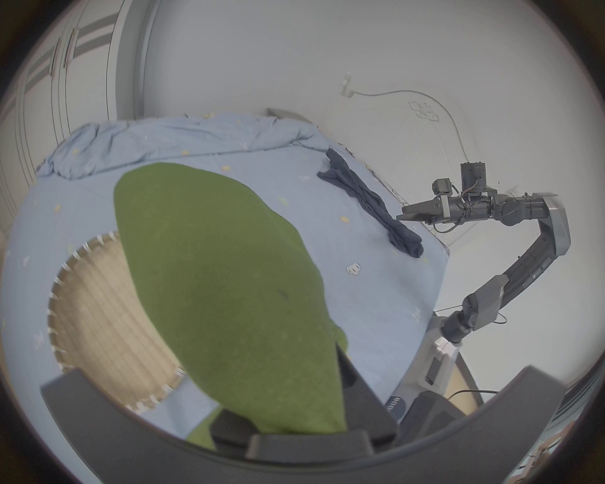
Query: Roughly how far is the point at 342,256 from the point at 279,198 in the actual scene, in inches?
Result: 10.4 inches
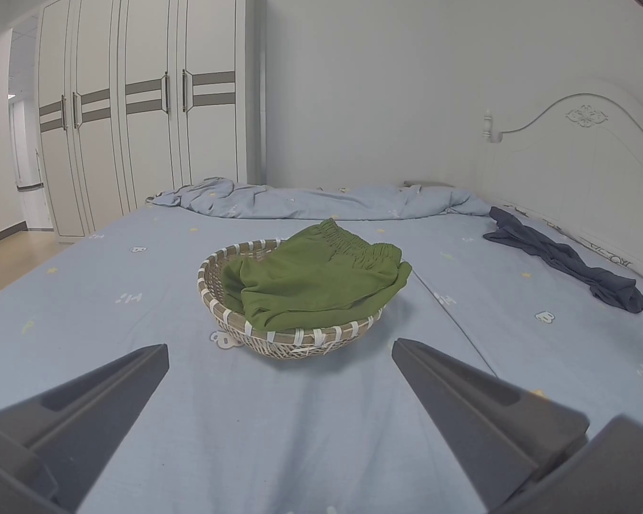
Query: Roughly how far is the point at 362,251 from the point at 251,139 in the actual scene, in inches?
Result: 52.2 inches
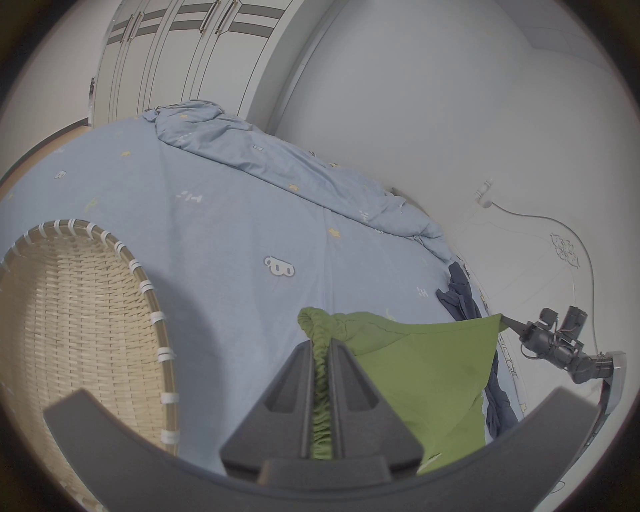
Query: Roughly how far is the point at 333,246 from the point at 229,303 in the actual scene, in inches?
Result: 9.7 inches
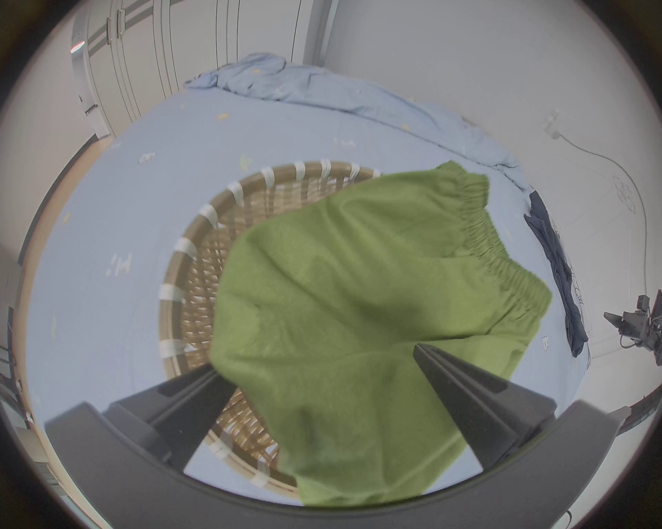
Query: Roughly how far is the point at 384,124 from the point at 202,287 in the actual scene, in inches?
Result: 22.6 inches
